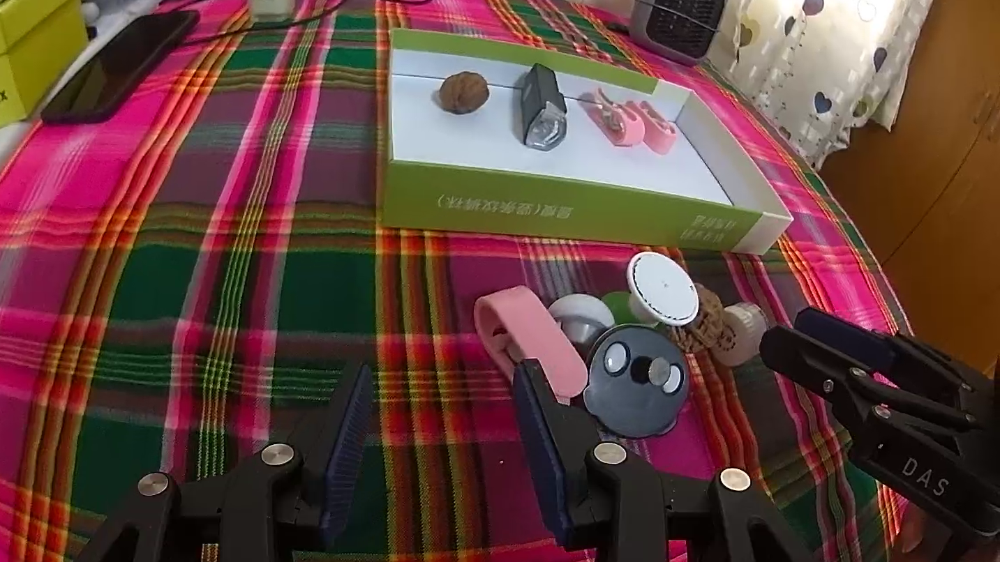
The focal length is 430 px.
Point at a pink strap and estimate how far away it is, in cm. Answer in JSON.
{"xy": [530, 339], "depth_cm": 13.6}
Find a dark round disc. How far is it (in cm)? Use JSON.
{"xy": [638, 381], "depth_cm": 13.8}
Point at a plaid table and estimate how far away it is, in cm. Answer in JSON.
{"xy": [177, 277], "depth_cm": 15.1}
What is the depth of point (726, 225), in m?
0.195
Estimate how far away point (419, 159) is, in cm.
21.6
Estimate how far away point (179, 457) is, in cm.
11.0
